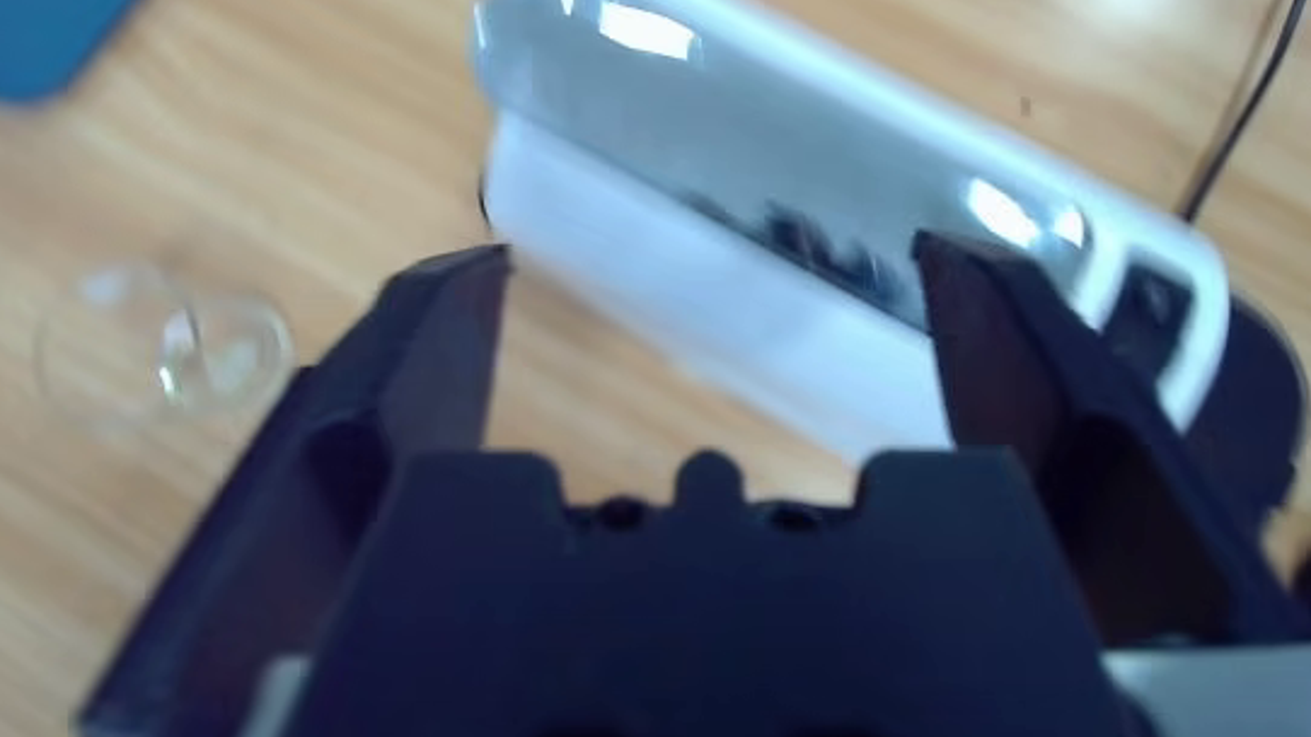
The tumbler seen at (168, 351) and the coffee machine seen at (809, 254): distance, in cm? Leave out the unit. 37.9
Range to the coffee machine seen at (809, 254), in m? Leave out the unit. 0.182
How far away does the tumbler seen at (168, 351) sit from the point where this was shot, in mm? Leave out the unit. 386
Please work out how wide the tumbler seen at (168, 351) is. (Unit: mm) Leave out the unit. 83
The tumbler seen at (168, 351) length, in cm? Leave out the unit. 13.9
